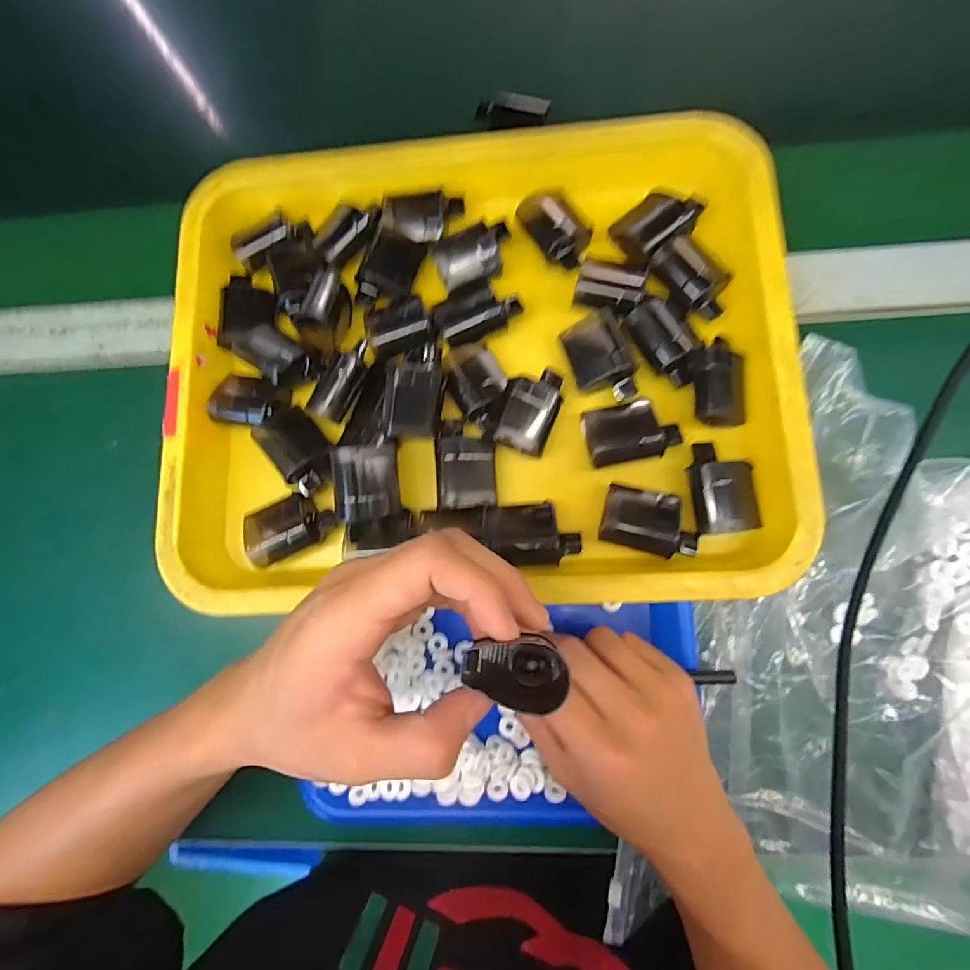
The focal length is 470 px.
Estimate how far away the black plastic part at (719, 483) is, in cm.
27.7
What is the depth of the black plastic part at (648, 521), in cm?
27.5
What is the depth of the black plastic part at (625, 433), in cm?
28.1
